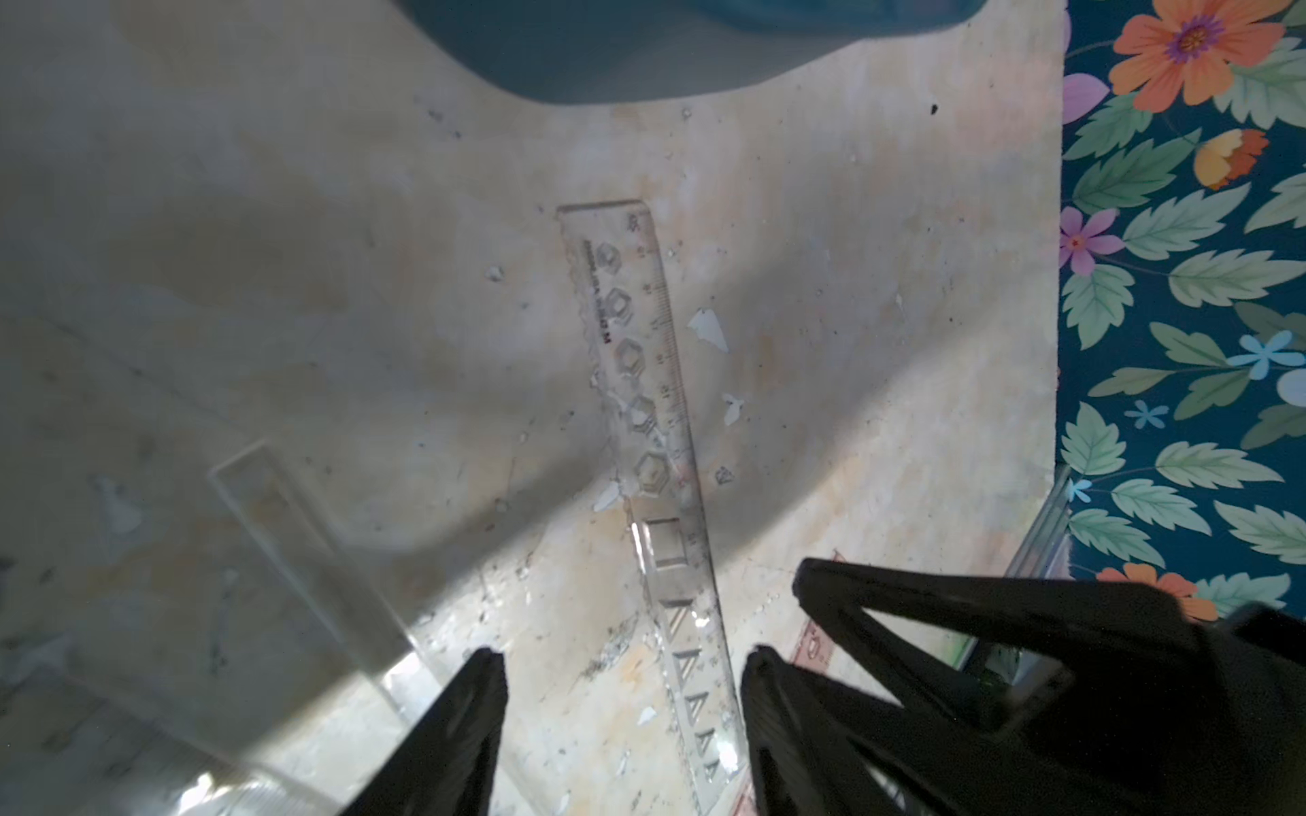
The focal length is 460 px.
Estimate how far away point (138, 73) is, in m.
0.075
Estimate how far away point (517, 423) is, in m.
0.120
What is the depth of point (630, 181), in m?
0.134
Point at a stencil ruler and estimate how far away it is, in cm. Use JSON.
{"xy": [614, 256], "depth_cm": 13.4}
